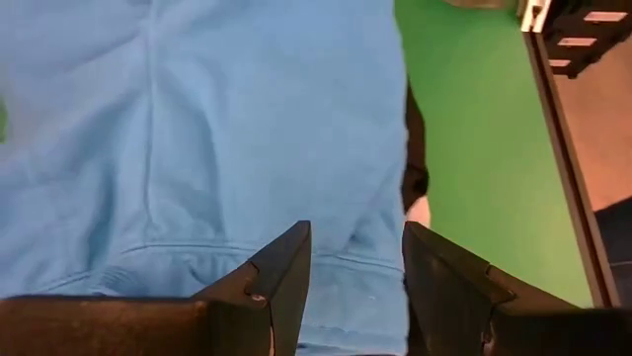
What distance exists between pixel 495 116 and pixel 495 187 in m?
0.07

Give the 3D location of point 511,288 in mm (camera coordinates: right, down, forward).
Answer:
(37, 21, 61)

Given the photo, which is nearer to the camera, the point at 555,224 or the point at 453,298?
the point at 453,298

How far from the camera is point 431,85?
0.907 ft

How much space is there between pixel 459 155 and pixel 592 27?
1.123 feet

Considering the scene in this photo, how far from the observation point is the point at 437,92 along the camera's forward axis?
0.27 m

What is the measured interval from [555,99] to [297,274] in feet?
1.00

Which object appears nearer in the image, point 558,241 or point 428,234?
point 428,234

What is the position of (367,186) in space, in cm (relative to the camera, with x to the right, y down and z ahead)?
(2.5, 0.2, 16.1)

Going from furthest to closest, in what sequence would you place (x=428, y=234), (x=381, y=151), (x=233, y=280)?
(x=381, y=151)
(x=428, y=234)
(x=233, y=280)

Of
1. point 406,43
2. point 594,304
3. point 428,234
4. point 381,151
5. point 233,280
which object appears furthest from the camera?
point 406,43

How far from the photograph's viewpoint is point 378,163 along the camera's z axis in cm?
16.4

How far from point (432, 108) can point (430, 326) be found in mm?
222

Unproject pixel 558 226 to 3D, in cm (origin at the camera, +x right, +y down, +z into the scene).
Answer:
(18.2, 3.4, 24.0)

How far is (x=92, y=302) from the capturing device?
0.119 feet

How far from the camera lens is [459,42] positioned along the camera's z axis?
0.964 ft

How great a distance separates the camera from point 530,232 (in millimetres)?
237

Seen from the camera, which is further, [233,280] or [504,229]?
[504,229]

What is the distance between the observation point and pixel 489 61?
0.29 meters

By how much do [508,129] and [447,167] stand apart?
0.07 m

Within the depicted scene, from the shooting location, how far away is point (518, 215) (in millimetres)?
241

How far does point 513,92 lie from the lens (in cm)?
27.8

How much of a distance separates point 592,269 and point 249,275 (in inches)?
10.72
